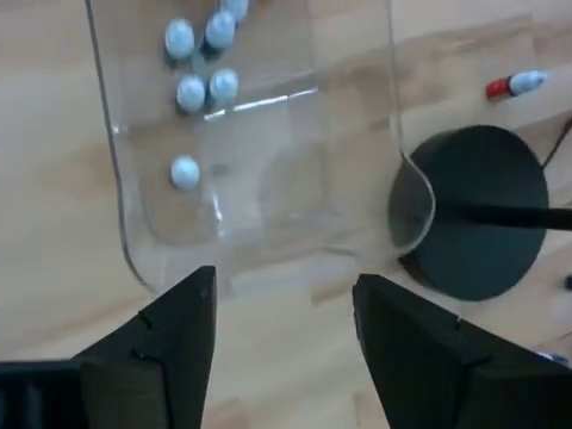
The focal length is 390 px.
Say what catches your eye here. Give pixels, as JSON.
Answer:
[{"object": "clear plastic tray", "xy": [126, 215]}]

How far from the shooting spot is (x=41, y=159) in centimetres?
24.3

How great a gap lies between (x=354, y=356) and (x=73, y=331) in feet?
0.74

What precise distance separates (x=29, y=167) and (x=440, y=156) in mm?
305

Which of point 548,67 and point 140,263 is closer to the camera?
point 140,263

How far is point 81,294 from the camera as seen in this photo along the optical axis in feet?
0.84

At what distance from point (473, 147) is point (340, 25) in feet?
0.49

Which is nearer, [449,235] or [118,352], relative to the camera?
[118,352]

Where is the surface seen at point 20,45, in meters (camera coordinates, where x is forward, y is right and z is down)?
(0.236, -0.172, -0.109)

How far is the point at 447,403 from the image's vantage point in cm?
6.7

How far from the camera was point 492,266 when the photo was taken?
349 mm

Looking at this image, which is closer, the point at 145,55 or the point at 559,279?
the point at 145,55

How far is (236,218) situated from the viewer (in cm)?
29.3

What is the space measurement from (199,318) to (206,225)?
21.3 cm

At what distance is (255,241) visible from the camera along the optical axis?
300 mm

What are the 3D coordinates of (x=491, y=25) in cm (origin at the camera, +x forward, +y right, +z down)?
(36.6, 18.6, -17.2)

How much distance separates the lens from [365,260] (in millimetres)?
335

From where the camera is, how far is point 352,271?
33.1cm
